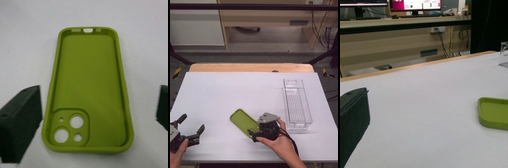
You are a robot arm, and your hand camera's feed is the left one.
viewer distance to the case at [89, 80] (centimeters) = 16.7
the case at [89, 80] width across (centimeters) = 7.7
